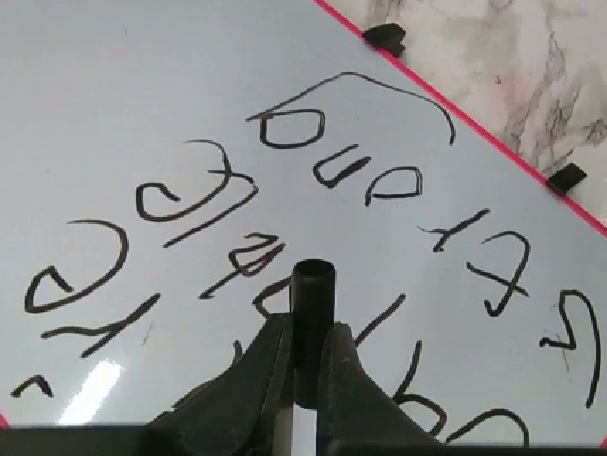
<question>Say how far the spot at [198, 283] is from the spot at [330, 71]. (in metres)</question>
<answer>0.167 metres</answer>
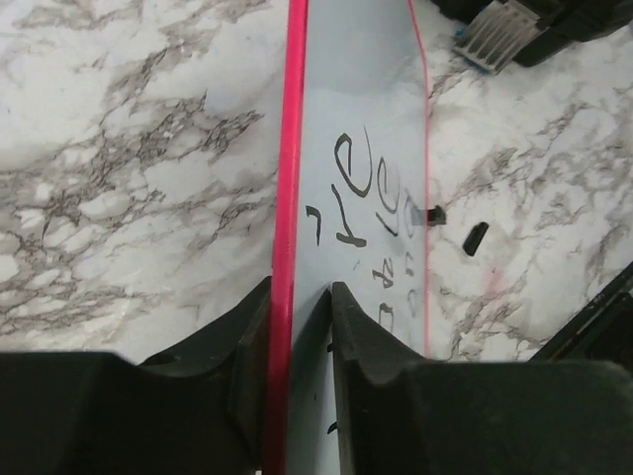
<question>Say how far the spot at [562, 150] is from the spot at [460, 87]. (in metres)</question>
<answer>0.161 metres</answer>
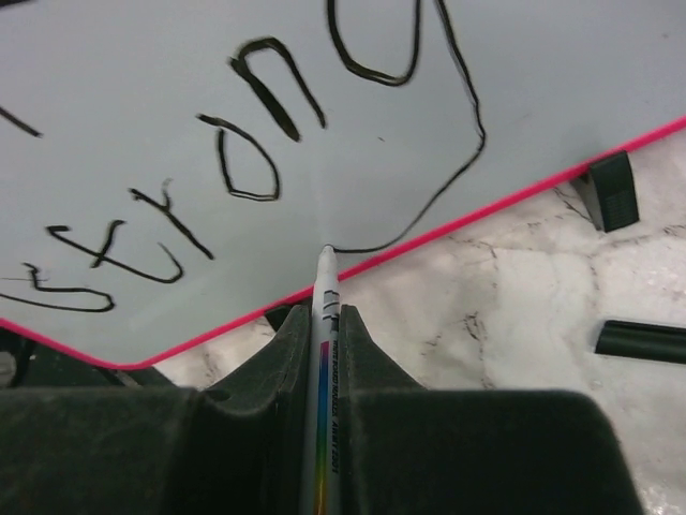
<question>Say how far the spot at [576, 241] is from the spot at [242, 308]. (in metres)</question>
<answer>0.160 metres</answer>
